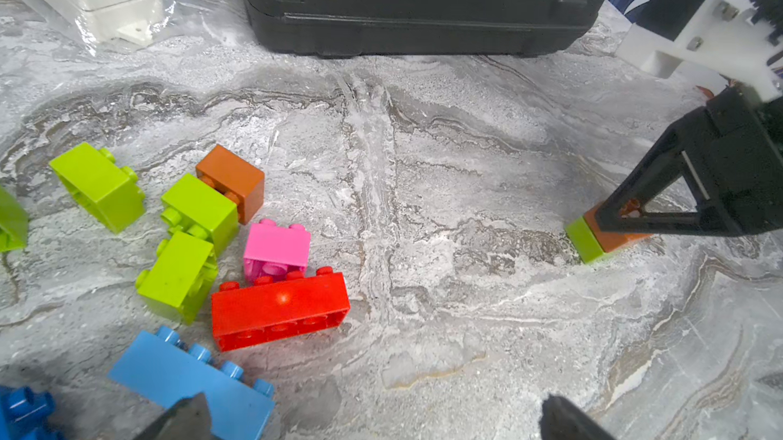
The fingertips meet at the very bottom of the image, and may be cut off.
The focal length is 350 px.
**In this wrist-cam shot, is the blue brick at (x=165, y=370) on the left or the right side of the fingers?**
Left

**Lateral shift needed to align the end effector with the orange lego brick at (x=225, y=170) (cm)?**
8.2 centimeters left

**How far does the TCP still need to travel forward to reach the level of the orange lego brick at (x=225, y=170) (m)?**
About 0.123 meters

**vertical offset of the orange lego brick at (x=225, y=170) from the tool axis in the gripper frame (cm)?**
2.2 centimeters up

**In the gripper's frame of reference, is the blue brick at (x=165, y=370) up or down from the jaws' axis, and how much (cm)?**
2.9 centimeters down

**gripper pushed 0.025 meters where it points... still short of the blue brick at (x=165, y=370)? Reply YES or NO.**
YES

